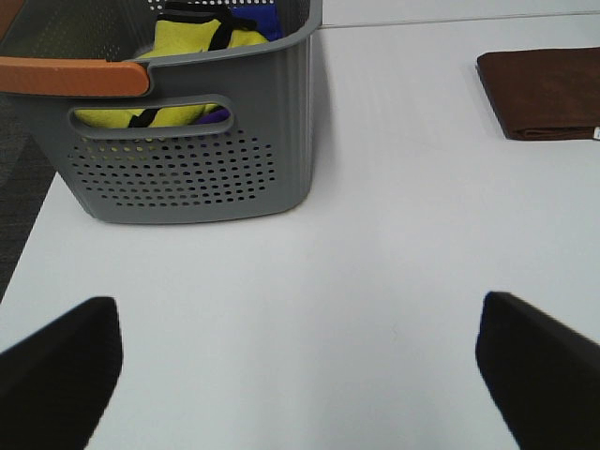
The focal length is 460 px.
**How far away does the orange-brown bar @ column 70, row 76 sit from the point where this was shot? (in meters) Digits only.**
0.293

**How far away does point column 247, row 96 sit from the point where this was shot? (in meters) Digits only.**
0.319

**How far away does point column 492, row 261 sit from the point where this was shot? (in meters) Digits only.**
0.398

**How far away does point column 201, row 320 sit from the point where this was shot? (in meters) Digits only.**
0.377

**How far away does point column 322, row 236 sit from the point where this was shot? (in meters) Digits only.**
0.423

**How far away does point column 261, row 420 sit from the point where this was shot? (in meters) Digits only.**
0.326

